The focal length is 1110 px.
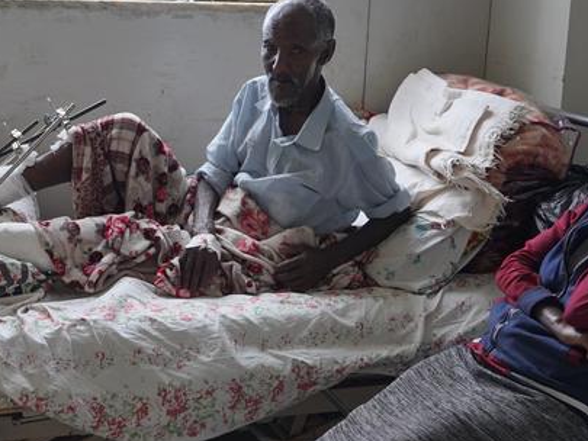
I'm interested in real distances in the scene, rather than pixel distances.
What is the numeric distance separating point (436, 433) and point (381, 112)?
1.61 meters

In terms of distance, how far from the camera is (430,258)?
271cm

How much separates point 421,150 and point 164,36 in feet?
2.79

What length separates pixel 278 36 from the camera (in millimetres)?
2669

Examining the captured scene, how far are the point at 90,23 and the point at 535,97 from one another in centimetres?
131

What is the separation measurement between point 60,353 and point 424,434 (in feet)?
2.48

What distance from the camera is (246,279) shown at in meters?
2.62

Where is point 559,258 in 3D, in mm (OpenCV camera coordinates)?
(545, 79, 2316)

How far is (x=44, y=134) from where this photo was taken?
2.64 m

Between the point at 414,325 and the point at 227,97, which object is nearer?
the point at 414,325

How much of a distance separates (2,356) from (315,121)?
3.17 feet

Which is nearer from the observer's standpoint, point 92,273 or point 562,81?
point 92,273

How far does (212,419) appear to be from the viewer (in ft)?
7.75

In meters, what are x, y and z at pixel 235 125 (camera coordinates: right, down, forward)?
(-0.15, -0.25, 2.95)

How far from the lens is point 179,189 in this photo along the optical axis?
2856mm

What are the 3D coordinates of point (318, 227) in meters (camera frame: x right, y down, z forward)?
(0.06, 0.02, 2.82)

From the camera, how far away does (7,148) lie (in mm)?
2752

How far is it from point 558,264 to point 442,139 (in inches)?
28.7

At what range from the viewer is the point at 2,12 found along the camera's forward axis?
308 centimetres

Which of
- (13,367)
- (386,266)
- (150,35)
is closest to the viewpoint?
(13,367)

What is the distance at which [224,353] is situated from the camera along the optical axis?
238cm

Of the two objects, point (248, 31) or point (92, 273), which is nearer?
point (92, 273)

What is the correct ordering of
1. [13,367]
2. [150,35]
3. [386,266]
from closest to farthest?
[13,367]
[386,266]
[150,35]
